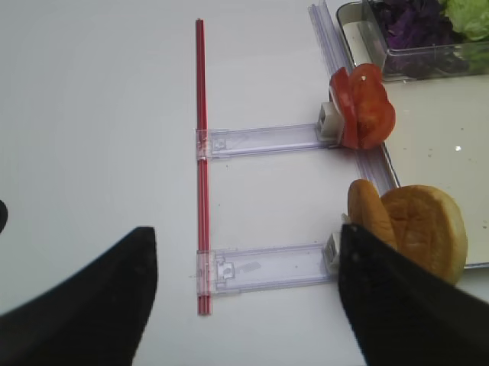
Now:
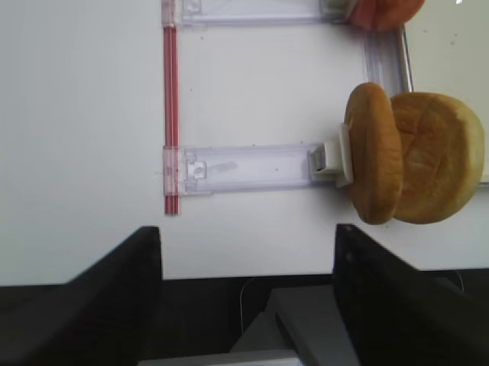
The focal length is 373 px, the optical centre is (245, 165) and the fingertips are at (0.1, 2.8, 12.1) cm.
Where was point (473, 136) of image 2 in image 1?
[450, 211]
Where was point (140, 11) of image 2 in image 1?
[180, 151]
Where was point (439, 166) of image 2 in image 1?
[431, 241]
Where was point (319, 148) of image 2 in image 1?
[330, 240]
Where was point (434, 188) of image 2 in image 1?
[432, 262]
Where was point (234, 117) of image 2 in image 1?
[256, 224]
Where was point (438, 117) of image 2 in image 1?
[420, 202]
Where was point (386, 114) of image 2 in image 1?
[372, 196]
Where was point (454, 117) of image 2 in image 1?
[432, 199]
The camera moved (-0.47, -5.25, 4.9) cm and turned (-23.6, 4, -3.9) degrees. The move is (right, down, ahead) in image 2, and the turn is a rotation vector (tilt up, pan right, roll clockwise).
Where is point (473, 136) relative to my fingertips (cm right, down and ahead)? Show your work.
In image 1: (450, 211)
Lens distortion: small
Without the rotation = (450, 211) rotated by (23.6, -4, 3.9) degrees = (424, 68)
Disparity in y = 68 - 136 = -68 px
Pixels from centre = 68 - 165 = -97 px
Depth = (focal length × move down - pixels from centre × move ahead) / disparity = (373 × (-5.25) - (-97) × 4.9) / (-68) = (-1958.25 - (-475.3)) / (-68) = -1482.95 / (-68) = 21.8 cm
Right of the camera = (x - centre x) × depth / focal length = (473 - 245) × 21.8 / 373 = 13.3 cm
Down from the camera = (y - centre y) × depth / focal length = (136 - 165) × 21.8 / 373 = -1.7 cm
Offset = (right, down, depth) - fingertips = (13.3, -1.7, 21.8) - (0.1, 2.8, 12.1) = (13.2, -4.5, 9.7) cm
Between the fingers? no
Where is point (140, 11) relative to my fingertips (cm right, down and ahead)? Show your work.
In image 1: (180, 151)
Lens distortion: small
Without the rotation = (180, 151) rotated by (23.6, -4, 3.9) degrees = (150, -23)
Disparity in y = -23 - 11 = -34 px
Pixels from centre = -23 - 165 = -188 px
Depth = (focal length × move down - pixels from centre × move ahead) / disparity = (373 × (-5.25) - (-188) × 4.9) / (-34) = (-1958.25 - (-921.2)) / (-34) = -1037.05 / (-34) = 30.5 cm
Right of the camera ≈ -8.5 cm
Down from the camera ≈ -12.5 cm
Offset = (right, down, depth) - fingertips = (-8.5, -12.5, 30.5) - (0.1, 2.8, 12.1) = (-8.6, -15.3, 18.4) cm
Between the fingers? no
